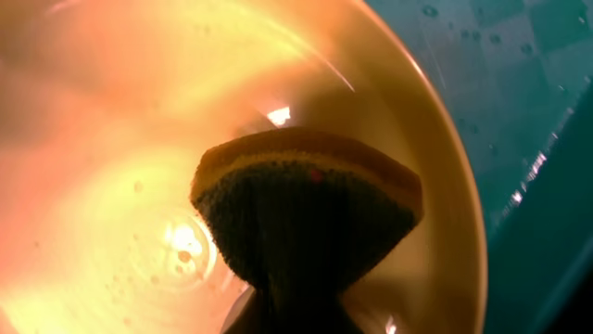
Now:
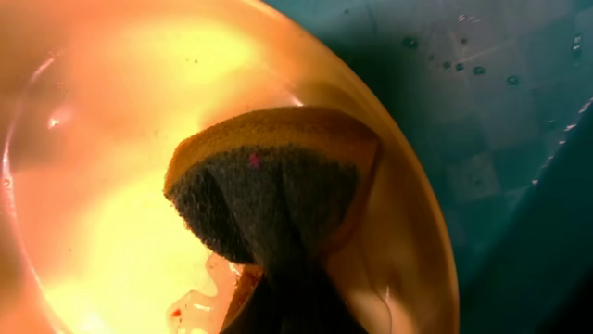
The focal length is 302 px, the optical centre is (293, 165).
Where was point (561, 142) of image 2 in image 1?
[570, 109]
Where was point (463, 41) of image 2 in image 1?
[477, 12]
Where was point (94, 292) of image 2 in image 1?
[64, 299]
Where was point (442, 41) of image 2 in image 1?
[457, 12]
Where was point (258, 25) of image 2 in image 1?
out of view
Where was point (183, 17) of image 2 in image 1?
out of view
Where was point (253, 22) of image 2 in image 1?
out of view
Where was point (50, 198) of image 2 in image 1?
[17, 185]
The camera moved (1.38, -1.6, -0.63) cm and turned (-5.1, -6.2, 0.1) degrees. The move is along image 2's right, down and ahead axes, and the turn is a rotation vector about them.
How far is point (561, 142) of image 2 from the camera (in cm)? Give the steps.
In image 1: (570, 109)
Lens distortion: small
Without the rotation = (570, 109) rotated by (5.1, 6.2, -0.1) degrees = (645, 72)
Disparity in x = 645 - 561 = 84 px
Pixels from centre = 645 - 293 = 352 px
Depth = (focal length * move right - pixels from centre * move ahead) / disparity = (302 * 1.38 - 352 * (-0.63)) / 84 = (416.76 - (-221.76)) / 84 = 638.52 / 84 = 7.6 cm
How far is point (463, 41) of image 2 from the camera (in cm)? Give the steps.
In image 1: (477, 12)
Lens distortion: small
Without the rotation = (477, 12) rotated by (5.1, 6.2, -0.1) degrees = (537, -38)
Disparity in y = -38 - 41 = -79 px
Pixels from centre = -38 - 165 = -203 px
Depth = (focal length * move down - pixels from centre * move ahead) / disparity = (302 * (-1.6) - (-203) * (-0.63)) / (-79) = (-483.2 - 127.89) / (-79) = -611.09 / (-79) = 7.7 cm
